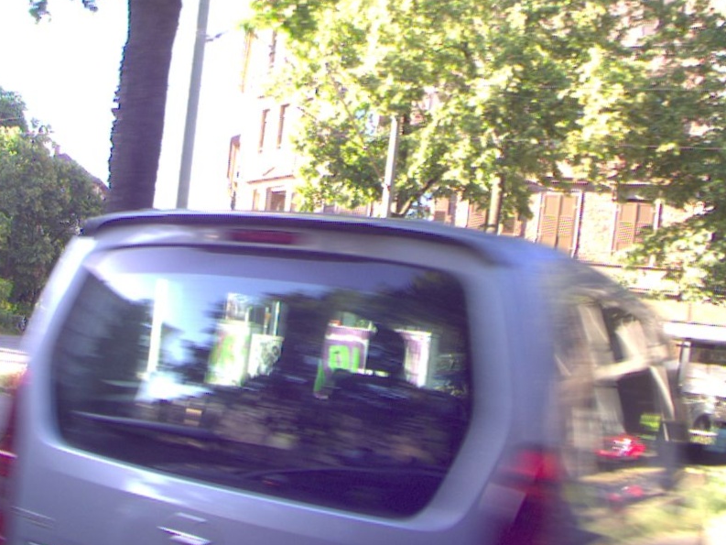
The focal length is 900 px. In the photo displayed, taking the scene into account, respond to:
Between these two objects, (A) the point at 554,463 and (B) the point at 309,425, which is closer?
(A) the point at 554,463

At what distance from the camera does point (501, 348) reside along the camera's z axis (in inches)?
77.8

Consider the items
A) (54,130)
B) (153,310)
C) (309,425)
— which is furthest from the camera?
(54,130)

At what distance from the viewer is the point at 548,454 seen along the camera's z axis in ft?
6.34

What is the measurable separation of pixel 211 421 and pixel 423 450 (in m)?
0.57

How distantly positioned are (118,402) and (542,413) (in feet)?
3.85

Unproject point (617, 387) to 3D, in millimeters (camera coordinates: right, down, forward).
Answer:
(652, 294, 2420)

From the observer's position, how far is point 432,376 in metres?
2.03

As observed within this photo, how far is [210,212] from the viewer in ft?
8.25

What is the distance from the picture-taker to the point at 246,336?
7.63ft

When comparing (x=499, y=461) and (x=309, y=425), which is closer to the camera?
(x=499, y=461)

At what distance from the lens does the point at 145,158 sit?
18.9 ft

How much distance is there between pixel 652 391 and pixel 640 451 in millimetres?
338

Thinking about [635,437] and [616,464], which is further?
[635,437]

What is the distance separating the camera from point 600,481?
2182 mm

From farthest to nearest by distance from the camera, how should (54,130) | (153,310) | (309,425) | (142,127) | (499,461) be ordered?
(54,130)
(142,127)
(153,310)
(309,425)
(499,461)

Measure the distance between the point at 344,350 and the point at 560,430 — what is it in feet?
1.67

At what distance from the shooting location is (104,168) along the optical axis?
5.82m

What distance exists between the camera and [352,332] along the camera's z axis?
2.09 metres

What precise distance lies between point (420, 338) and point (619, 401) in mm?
607

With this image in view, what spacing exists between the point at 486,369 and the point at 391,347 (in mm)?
226

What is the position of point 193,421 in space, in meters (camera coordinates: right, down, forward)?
(-0.42, 0.35, 2.16)

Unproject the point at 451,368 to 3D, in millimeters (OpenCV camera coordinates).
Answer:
(192, 209, 2024)
